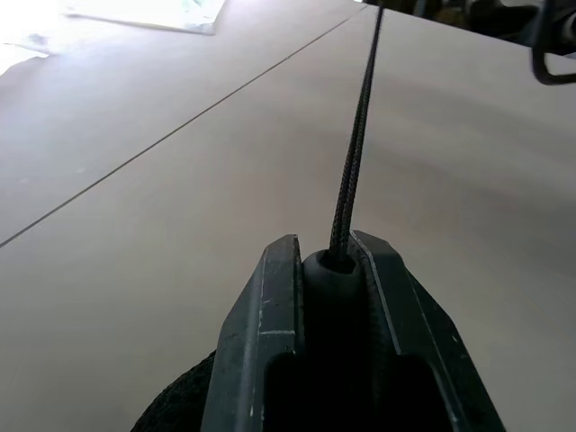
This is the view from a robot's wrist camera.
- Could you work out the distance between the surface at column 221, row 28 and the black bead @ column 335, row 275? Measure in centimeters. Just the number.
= 36.8
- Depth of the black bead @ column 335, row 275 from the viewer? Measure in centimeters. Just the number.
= 7.4
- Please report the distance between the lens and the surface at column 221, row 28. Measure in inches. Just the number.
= 14.4
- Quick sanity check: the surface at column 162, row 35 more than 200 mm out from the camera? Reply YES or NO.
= YES.
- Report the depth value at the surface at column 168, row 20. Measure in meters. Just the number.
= 0.362
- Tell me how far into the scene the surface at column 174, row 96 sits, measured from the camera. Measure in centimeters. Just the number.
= 26.5
